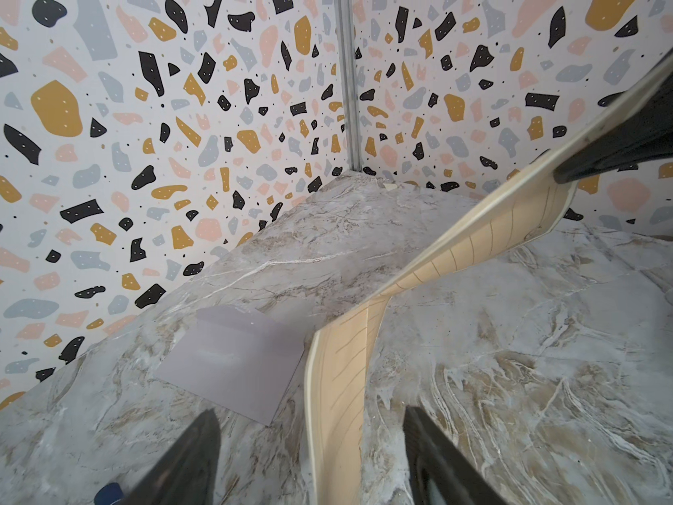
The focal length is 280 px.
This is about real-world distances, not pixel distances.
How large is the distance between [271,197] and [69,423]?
55.0 cm

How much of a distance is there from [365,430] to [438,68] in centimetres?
68.8

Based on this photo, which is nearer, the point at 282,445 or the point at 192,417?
the point at 282,445

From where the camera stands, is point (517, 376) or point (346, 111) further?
point (346, 111)

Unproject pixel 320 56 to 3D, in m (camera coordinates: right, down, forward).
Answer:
(-0.044, -0.442, 0.705)

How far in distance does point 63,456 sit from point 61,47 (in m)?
0.521

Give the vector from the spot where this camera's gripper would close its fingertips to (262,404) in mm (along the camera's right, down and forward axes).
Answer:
(-92, 136, 273)

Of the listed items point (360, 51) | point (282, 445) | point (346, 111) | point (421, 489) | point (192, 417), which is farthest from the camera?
point (346, 111)

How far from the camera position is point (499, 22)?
0.567 m

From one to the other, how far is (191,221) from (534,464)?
2.098 feet

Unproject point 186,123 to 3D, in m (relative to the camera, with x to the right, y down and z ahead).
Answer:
(-0.285, -0.225, 0.519)

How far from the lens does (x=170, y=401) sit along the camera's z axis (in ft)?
1.249

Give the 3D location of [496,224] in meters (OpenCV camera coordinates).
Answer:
(0.088, -0.014, 0.167)

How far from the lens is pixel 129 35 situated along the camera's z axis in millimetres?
423

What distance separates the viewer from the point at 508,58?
22.98 inches

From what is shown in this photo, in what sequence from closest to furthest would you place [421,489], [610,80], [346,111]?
[421,489] → [610,80] → [346,111]

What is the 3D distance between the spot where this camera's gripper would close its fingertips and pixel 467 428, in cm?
31.1

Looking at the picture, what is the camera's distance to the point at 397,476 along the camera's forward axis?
0.296m

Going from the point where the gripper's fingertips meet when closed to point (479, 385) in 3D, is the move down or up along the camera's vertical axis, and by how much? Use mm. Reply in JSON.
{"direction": "down", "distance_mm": 101}

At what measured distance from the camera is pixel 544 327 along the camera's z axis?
0.413m

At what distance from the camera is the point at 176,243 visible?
56.5cm

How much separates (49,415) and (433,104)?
920 mm

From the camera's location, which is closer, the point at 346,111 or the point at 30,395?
the point at 30,395

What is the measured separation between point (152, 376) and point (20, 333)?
22.8 centimetres

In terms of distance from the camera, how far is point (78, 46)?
1.251 feet

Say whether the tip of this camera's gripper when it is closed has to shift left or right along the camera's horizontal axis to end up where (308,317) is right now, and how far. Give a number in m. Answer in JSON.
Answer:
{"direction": "left", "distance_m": 0.040}

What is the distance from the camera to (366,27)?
0.707m
